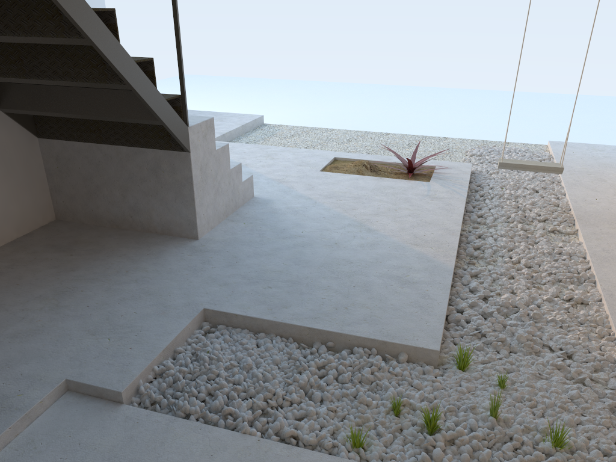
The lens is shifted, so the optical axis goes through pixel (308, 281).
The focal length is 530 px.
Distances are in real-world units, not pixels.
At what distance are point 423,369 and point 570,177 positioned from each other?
3.58 metres

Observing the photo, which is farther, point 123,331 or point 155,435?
point 123,331

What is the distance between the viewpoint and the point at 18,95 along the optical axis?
3.13m

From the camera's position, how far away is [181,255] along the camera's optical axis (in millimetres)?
3300

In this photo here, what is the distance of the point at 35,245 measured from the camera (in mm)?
3418

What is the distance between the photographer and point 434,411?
217 cm

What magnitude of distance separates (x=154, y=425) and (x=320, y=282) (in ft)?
4.17

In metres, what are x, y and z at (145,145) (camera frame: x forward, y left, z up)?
(3.31, 1.01, 0.84)

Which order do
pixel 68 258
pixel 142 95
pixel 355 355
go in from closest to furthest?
pixel 355 355
pixel 142 95
pixel 68 258

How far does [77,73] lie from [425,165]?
3423 mm

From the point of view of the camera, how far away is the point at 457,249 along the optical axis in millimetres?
3547

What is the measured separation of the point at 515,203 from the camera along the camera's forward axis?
14.4 feet

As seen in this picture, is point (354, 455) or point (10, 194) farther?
point (10, 194)

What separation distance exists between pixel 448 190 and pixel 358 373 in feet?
8.51

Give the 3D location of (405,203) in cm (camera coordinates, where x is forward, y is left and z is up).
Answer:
(419, -77, 61)

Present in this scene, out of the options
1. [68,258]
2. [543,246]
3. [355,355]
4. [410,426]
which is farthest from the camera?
[543,246]

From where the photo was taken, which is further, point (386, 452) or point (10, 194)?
point (10, 194)

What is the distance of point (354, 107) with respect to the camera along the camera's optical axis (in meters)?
12.3

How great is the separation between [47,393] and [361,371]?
132 centimetres

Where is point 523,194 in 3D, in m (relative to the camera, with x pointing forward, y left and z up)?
(4.68, -1.90, 0.77)

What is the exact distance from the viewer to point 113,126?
3.32 meters

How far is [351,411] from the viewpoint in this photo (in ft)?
7.10

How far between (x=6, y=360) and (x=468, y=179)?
12.8ft
